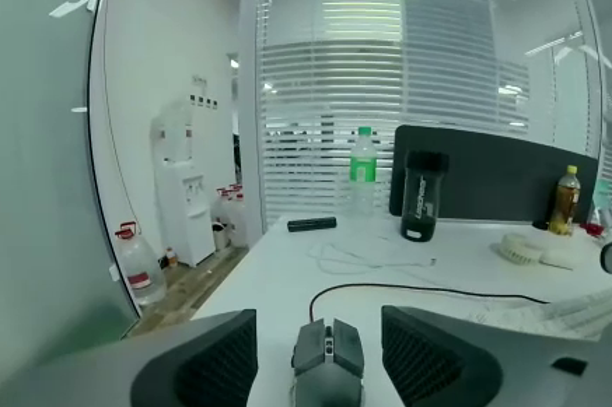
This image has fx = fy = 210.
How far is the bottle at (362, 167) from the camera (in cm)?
49.8
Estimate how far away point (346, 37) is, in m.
0.486
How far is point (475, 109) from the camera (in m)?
0.493
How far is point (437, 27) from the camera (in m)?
0.445
